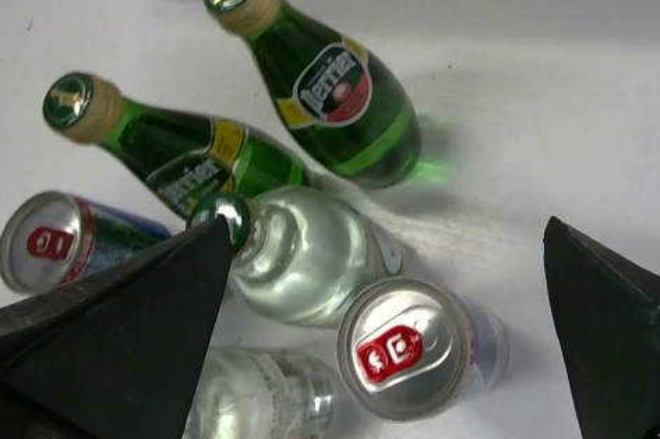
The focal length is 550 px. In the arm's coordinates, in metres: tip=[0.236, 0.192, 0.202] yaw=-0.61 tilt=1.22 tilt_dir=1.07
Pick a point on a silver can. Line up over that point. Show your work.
Silver can: pixel (415, 344)
Going straight down, the gripper lands at: (496, 300)
Offset right in the image ≈ -0.011 m
Offset up in the image ≈ -0.027 m
Image right, in the arm's axes = (cos(yaw), sin(yaw)) = (cos(-0.61), sin(-0.61)) = (0.820, -0.573)
Image up, in the arm's axes = (-sin(yaw), cos(yaw)) = (0.573, 0.820)
Move = offset right × image right + offset up × image up = -0.011 × (0.820, -0.573) + (-0.027) × (0.573, 0.820) = (-0.024, -0.016) m
Target = tip + move = (0.236, 0.192) + (-0.024, -0.016) = (0.212, 0.176) m
Distance to move = √((-0.024)² + (-0.016)²) = 0.029 m
Lined up already (within 0.02 m)? 0.029 ≥ 0.02, so no
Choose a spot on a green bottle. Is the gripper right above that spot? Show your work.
Green bottle: pixel (341, 101)
Going straight down, the gripper lands at: (496, 300)
Offset right in the image ≈ -0.053 m
Offset up in the image ≈ 0.085 m
Image right, in the arm's axes = (cos(yaw), sin(yaw)) = (cos(-0.61), sin(-0.61)) = (0.820, -0.573)
Image up, in the arm's axes = (-sin(yaw), cos(yaw)) = (0.573, 0.820)
Move = offset right × image right + offset up × image up = -0.053 × (0.820, -0.573) + 0.085 × (0.573, 0.820) = (0.005, 0.100) m
Target = tip + move = (0.236, 0.192) + (0.005, 0.100) = (0.241, 0.292) m
Distance to move = √(0.005² + 0.100²) = 0.100 m
Lined up (within 0.02 m)? 0.100 ≥ 0.02, so no
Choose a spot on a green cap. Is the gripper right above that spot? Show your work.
Green cap: pixel (207, 205)
Going straight down, the gripper lands at: (496, 300)
Offset right in the image ≈ -0.080 m
Offset up in the image ≈ 0.021 m
Image right, in the arm's axes = (cos(yaw), sin(yaw)) = (cos(-0.61), sin(-0.61)) = (0.820, -0.573)
Image up, in the arm's axes = (-sin(yaw), cos(yaw)) = (0.573, 0.820)
Move = offset right × image right + offset up × image up = -0.080 × (0.820, -0.573) + 0.021 × (0.573, 0.820) = (-0.054, 0.063) m
Target = tip + move = (0.236, 0.192) + (-0.054, 0.063) = (0.182, 0.255) m
Distance to move = √((-0.054)² + 0.063²) = 0.083 m
Lined up (within 0.02 m)? 0.083 ≥ 0.02, so no
